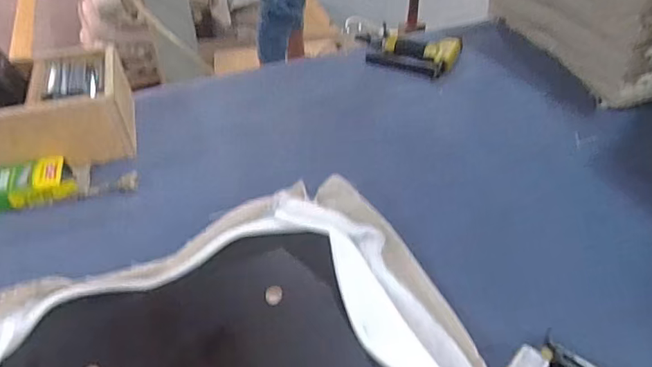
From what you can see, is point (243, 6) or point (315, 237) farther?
point (243, 6)

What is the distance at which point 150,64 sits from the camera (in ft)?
7.589

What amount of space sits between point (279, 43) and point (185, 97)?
23.18 inches

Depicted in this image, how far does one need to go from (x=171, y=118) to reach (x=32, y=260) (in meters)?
0.350

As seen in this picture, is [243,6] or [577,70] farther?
[243,6]

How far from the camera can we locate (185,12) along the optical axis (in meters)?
1.471

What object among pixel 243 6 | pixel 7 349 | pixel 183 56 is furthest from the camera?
pixel 243 6

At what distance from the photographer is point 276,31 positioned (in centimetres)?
153.7

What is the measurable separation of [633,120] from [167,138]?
910 millimetres

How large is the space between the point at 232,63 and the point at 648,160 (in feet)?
5.394

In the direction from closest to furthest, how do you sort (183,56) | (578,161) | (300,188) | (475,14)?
(300,188), (578,161), (183,56), (475,14)

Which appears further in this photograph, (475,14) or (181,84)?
(475,14)

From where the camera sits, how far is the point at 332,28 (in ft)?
8.749

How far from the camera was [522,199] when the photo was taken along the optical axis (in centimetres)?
87.7

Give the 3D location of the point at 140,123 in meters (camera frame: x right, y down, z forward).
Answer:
(-0.355, -0.116, 0.986)

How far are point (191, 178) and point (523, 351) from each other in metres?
0.595

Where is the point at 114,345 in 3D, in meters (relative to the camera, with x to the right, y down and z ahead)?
(-0.247, 0.189, 0.616)

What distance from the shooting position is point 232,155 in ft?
3.114

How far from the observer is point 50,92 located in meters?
0.892

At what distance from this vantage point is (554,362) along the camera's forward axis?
24.19 inches

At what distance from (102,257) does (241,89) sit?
17.83 inches

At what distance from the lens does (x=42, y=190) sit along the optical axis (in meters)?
0.855

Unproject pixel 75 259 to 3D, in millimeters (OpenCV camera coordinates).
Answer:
(-380, 114, 796)
